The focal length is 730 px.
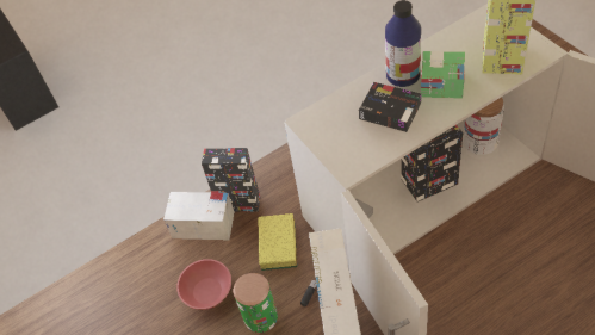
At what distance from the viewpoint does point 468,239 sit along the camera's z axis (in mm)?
1474

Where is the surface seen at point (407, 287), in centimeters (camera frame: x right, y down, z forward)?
(16.0, 17.6, 108.5)

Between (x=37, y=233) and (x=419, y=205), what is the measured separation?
1.70 m

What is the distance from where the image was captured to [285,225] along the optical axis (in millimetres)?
1505

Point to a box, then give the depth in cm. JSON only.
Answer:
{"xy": [199, 216], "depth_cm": 148.8}

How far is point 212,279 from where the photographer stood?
4.842ft

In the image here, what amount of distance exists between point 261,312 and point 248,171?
0.953 feet

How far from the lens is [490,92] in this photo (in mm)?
1293

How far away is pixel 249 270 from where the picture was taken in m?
1.49

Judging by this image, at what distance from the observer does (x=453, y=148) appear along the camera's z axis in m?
1.44

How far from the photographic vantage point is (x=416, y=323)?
1.12m

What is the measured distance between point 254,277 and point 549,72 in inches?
26.16

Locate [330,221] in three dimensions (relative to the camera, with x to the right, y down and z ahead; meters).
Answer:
(0.062, 0.100, 1.378)

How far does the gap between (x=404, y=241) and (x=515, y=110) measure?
36.4 centimetres

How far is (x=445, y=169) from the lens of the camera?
4.859 ft
